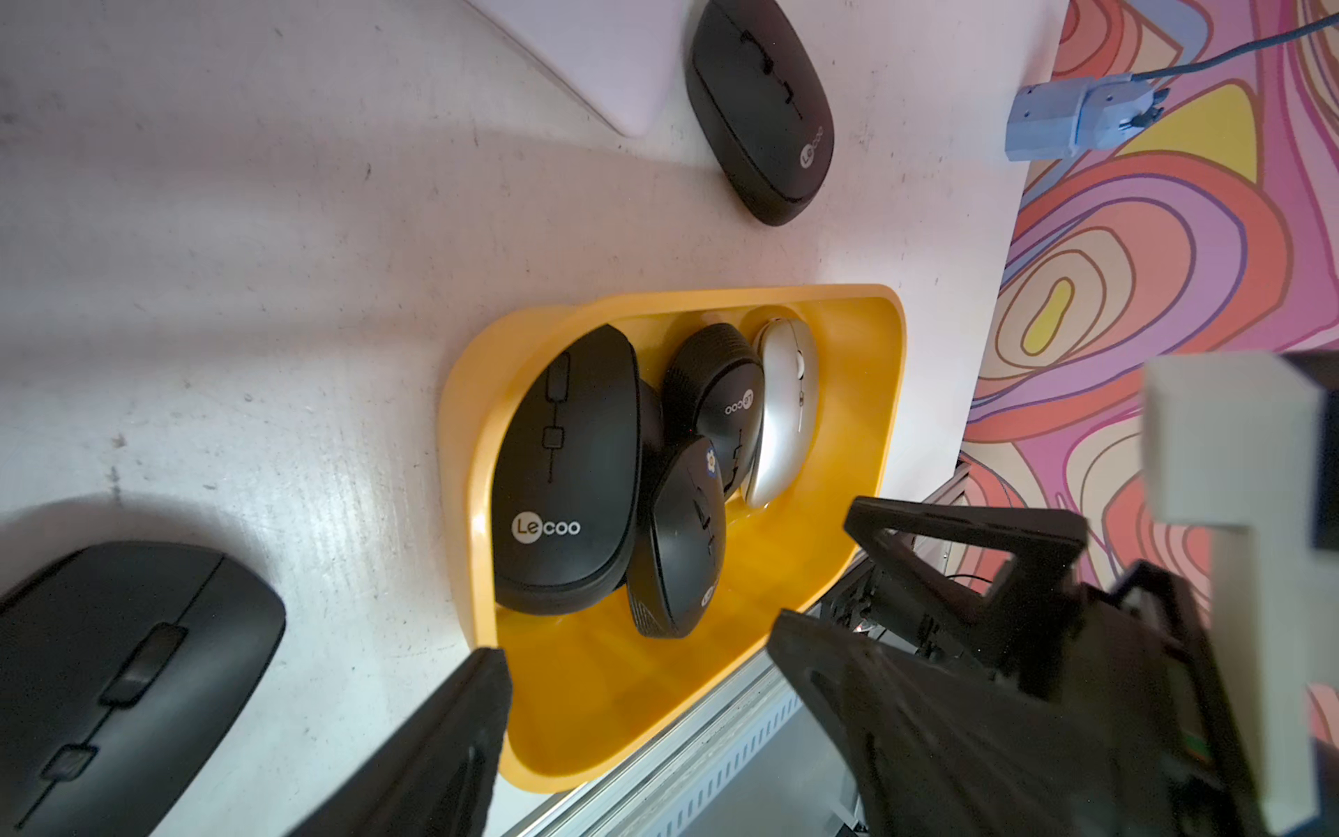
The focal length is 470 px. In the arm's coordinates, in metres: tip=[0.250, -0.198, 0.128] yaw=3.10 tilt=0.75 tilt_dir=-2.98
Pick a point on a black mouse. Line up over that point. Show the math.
Black mouse: pixel (755, 88)
Spot straight below the gripper: (524, 536)
Error right in the picture ≈ 0.129 m
Error up in the picture ≈ 0.134 m
Picture right, in the arm's axes = (cos(yaw), sin(yaw)) = (cos(3.10), sin(3.10)) = (-0.999, 0.042)
Picture up, in the arm's axes = (-sin(yaw), cos(yaw)) = (-0.042, -0.999)
Move = error right * picture right + error up * picture up = 0.129 * (-0.999, 0.042) + 0.134 * (-0.042, -0.999) = (-0.134, -0.128) m
New position = tip + move = (0.250, -0.198) + (-0.134, -0.128) = (0.116, -0.326) m
Length of the move = sqrt((-0.134)^2 + (-0.128)^2) = 0.185 m
Lined up before moving (within 0.02 m)? 0.185 >= 0.02, so no
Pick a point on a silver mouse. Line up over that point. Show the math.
Silver mouse: pixel (783, 344)
Spot straight below the gripper: (524, 536)
Error right in the picture ≈ 0.169 m
Error up in the picture ≈ 0.028 m
Picture right, in the arm's axes = (cos(yaw), sin(yaw)) = (cos(3.10), sin(3.10)) = (-0.999, 0.042)
Picture up, in the arm's axes = (-sin(yaw), cos(yaw)) = (-0.042, -0.999)
Move = error right * picture right + error up * picture up = 0.169 * (-0.999, 0.042) + 0.028 * (-0.042, -0.999) = (-0.170, -0.021) m
New position = tip + move = (0.250, -0.198) + (-0.170, -0.021) = (0.080, -0.219) m
Length of the move = sqrt((-0.170)^2 + (-0.021)^2) = 0.171 m
Lined up before moving (within 0.02 m)? 0.171 >= 0.02, so no
